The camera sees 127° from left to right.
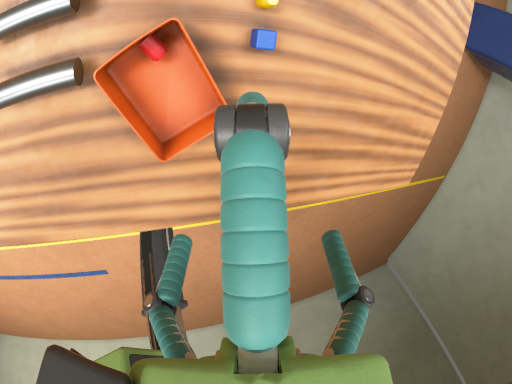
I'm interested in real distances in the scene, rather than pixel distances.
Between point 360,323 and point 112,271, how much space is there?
2236mm

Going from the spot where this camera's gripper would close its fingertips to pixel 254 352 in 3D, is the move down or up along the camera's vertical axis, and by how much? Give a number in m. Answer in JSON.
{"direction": "down", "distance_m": 0.024}

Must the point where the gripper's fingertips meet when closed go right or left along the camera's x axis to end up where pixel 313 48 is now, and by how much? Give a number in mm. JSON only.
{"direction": "right", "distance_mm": 95}

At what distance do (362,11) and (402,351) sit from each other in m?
5.13

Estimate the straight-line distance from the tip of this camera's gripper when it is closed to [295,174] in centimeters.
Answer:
37.6

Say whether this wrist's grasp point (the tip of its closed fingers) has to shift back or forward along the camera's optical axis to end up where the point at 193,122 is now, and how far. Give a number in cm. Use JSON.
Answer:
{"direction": "forward", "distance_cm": 20.5}

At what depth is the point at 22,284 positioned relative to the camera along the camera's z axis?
1406 millimetres

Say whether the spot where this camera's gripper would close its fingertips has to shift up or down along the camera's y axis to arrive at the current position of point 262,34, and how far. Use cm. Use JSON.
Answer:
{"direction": "up", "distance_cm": 21.9}

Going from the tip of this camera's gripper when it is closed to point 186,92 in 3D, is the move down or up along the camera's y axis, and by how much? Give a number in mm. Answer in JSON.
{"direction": "up", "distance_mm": 153}

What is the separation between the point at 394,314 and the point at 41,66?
5.49 meters

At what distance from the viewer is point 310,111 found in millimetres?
402

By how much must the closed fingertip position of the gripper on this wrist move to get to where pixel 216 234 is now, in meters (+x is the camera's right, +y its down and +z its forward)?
(-0.327, 0.344, 1.733)

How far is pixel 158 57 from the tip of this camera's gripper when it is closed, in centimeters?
23.9

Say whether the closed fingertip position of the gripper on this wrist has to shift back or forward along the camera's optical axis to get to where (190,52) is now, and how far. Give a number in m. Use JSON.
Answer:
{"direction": "forward", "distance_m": 0.134}

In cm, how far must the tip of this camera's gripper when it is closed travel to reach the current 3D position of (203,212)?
36.2

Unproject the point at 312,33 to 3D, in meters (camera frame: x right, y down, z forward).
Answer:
(0.091, -0.255, 0.302)

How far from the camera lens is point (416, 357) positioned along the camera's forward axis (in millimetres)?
2913

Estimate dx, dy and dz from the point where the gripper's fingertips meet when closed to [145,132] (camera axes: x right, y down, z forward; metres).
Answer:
(-0.154, -0.091, 0.157)

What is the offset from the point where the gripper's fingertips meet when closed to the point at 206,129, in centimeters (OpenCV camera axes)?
(-7.0, -9.6, 17.9)

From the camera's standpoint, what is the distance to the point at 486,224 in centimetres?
230.4
